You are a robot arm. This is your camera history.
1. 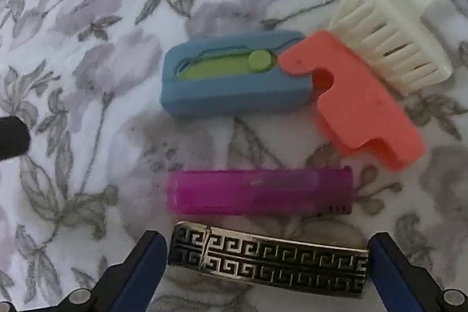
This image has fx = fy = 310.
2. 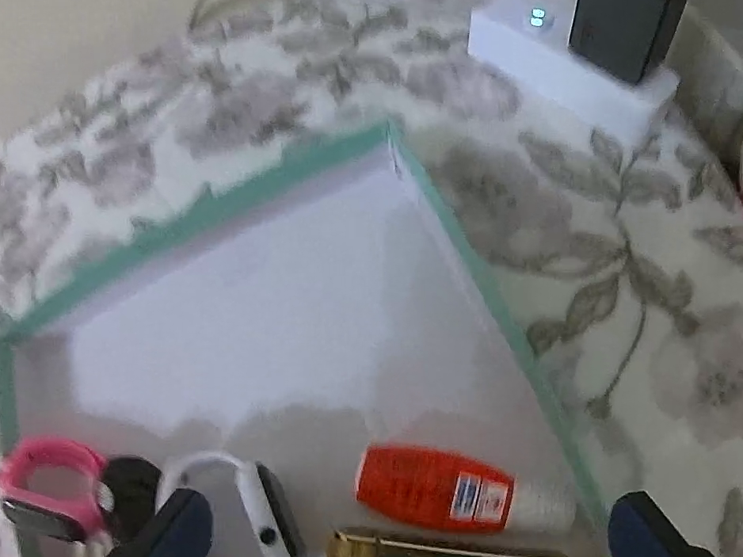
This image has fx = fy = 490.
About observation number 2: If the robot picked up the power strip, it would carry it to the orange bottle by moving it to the left in the frame.
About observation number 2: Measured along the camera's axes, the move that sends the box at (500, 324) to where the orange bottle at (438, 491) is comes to 2.3 cm left, 5.6 cm down and 1.5 cm back.
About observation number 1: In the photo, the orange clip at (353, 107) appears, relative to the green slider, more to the right.
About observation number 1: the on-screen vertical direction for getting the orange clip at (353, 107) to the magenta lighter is down
